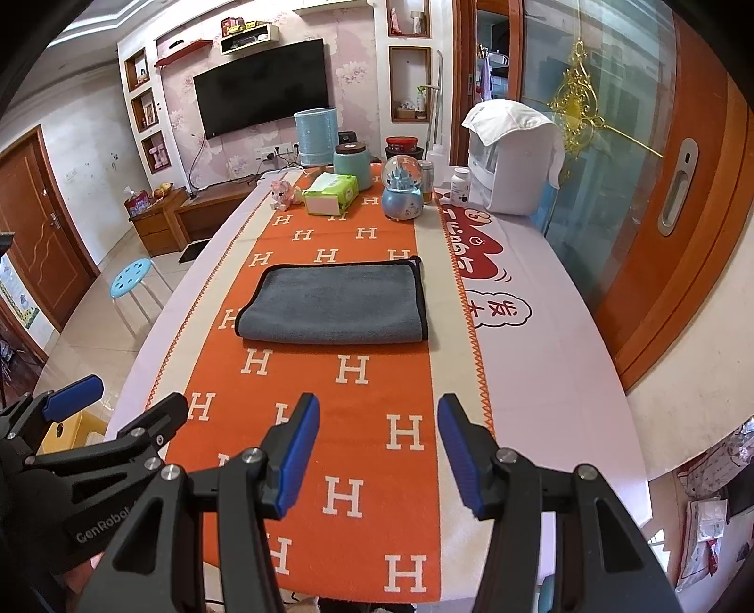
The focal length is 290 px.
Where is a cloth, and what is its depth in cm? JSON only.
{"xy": [372, 303], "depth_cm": 45.9}
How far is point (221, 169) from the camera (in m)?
2.036
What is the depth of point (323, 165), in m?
0.812
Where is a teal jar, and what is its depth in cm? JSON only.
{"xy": [352, 156], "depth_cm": 69.3}
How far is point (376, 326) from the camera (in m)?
0.413
